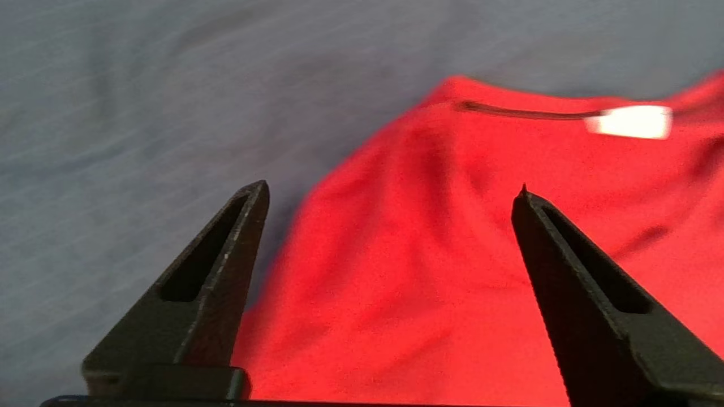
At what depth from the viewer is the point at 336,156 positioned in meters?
0.154

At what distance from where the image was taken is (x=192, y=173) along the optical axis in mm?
140

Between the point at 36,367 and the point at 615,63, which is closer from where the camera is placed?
the point at 36,367

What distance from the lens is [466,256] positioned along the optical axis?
0.511 feet

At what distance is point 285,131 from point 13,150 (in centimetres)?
9.3

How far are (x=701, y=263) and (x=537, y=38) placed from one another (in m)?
0.153

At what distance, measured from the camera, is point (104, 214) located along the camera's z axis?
13.1 centimetres

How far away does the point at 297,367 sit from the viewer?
0.417ft

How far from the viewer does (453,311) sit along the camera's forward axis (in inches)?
6.02

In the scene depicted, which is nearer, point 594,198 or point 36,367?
point 36,367

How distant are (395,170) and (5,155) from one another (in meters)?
0.138

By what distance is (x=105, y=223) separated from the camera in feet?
0.431

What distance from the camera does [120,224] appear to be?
0.436 feet

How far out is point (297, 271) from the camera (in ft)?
0.418

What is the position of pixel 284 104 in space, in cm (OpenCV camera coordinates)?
(-3.2, -4.2, 14.7)

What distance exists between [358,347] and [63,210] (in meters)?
0.116

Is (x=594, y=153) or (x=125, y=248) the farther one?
(x=594, y=153)

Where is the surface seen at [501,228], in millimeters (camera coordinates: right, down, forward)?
(61, 8, 162)

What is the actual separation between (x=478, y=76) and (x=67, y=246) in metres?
0.175

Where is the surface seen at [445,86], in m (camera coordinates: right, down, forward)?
(0.035, -0.053, 0.157)

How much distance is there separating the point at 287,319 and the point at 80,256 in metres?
0.078
